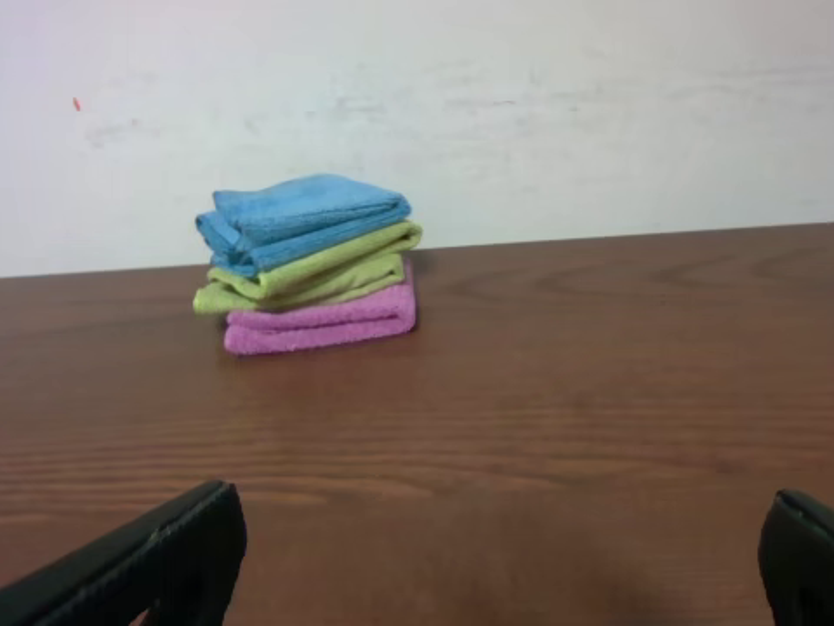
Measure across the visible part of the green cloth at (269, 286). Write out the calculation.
Actual span ≈ 17.8 cm
Opposite edges: (193, 305), (399, 255)
Apparent span = sqrt((399 - 193)^2 + (305 - 255)^2) = 212 px
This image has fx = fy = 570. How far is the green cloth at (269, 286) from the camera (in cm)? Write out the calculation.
Depth = focal length * actual span / apparent span = 570 * 17.8 / 212 = 47.9 cm
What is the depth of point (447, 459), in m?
0.35
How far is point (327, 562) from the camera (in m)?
0.29
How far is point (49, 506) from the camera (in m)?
0.33
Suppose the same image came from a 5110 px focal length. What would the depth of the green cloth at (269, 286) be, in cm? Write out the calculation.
Depth = focal length * actual span / apparent span = 5110 * 17.8 / 212 = 429.0 cm
